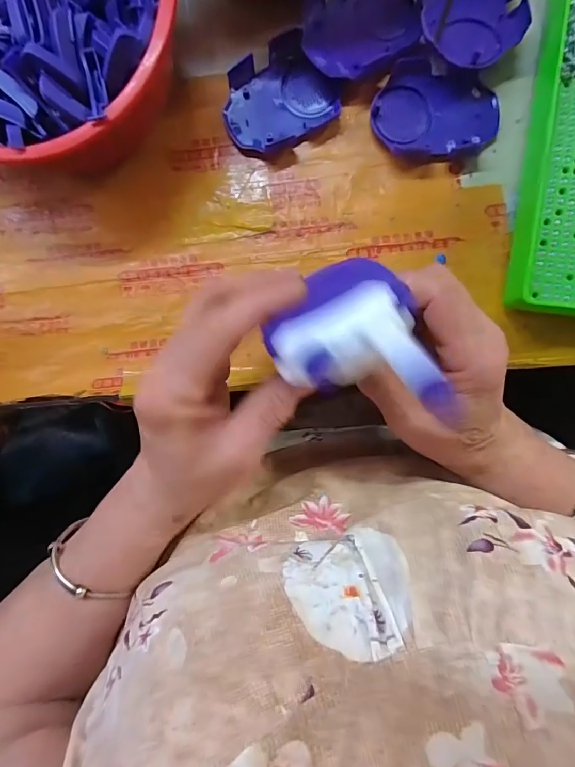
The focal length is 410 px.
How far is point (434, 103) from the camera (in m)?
0.27
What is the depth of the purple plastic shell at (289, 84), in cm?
29.3
